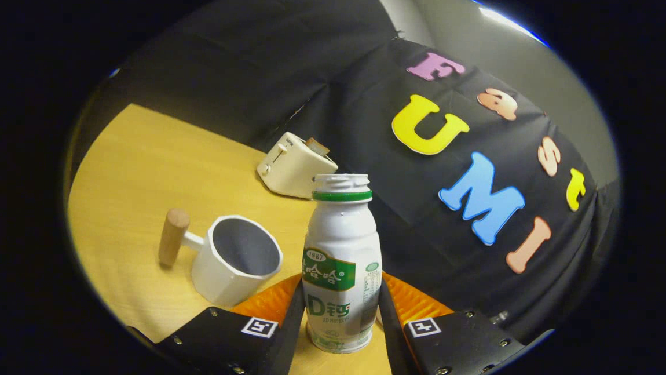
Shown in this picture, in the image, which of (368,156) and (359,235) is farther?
(368,156)

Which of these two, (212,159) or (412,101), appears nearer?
(212,159)

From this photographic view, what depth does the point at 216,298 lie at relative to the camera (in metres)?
0.143

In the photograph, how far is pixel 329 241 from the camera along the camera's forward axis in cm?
10.3

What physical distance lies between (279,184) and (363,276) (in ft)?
1.853

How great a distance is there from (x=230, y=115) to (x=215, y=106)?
13.0 centimetres

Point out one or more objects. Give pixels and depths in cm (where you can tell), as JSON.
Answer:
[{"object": "bottle", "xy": [341, 263], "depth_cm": 9.8}, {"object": "white cup", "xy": [237, 266]}, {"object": "cream toaster", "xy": [291, 166], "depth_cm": 61.8}, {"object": "wooden table", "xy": [143, 159]}]

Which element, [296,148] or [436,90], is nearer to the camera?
[296,148]

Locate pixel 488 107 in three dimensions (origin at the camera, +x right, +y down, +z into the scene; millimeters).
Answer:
(858, -552, 705)

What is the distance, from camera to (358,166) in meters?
1.029

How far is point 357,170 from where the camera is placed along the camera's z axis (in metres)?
1.026

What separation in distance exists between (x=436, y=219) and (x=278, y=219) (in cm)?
67.0

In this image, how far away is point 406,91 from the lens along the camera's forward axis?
3.316 feet

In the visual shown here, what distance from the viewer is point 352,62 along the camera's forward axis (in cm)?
119.9

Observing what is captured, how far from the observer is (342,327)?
98 mm

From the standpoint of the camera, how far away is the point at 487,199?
640 mm

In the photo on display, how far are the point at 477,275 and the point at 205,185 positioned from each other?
42.11 inches

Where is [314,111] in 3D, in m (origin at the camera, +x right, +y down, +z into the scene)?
(-0.134, -0.611, 1.233)
